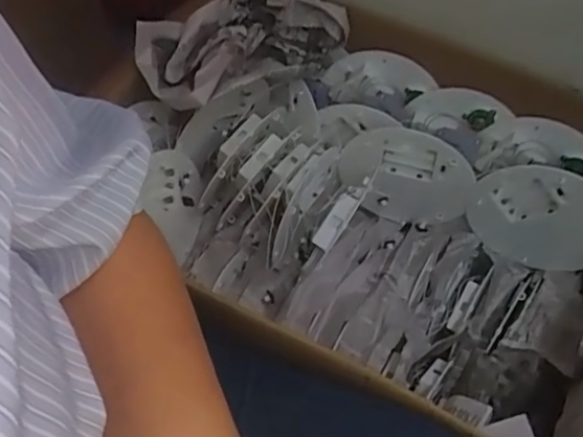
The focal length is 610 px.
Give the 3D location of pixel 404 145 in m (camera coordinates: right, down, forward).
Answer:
(0.118, -0.076, 0.641)

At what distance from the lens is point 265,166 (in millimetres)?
643

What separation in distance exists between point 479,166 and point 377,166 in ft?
0.366

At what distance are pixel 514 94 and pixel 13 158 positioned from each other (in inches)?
21.89

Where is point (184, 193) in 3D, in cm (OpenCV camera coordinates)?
(-11.9, -2.7, 67.5)

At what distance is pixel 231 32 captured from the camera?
665 mm

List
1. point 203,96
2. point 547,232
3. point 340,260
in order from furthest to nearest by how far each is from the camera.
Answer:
point 340,260 → point 547,232 → point 203,96

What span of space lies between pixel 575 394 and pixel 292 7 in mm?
484

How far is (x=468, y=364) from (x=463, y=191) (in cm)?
18.0

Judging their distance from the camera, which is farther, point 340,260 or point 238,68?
point 340,260

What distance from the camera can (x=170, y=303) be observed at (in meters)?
0.299

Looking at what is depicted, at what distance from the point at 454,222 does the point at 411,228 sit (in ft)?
0.172

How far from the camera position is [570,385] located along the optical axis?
22.97 inches

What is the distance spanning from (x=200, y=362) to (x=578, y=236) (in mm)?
470

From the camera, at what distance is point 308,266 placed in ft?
2.162

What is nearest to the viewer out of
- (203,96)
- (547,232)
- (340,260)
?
(203,96)

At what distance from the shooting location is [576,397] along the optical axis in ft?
1.826

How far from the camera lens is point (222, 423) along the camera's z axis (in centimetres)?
27.4

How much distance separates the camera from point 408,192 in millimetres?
694

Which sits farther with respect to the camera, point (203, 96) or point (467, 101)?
point (467, 101)

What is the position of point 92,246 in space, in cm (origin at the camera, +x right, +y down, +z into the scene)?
(-9.0, 1.2, 27.3)

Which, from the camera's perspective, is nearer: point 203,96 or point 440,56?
point 203,96

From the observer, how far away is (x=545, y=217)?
626 mm
